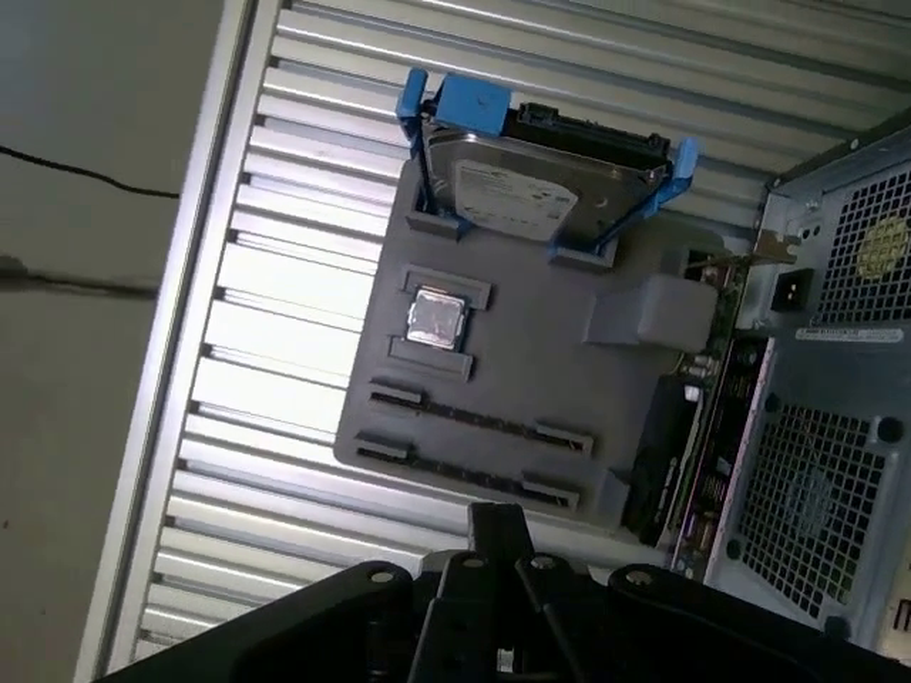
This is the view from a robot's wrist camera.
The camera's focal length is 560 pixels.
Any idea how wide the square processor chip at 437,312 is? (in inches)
It's about 1.4 inches across.
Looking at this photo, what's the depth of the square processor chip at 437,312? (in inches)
Around 13.9 inches.
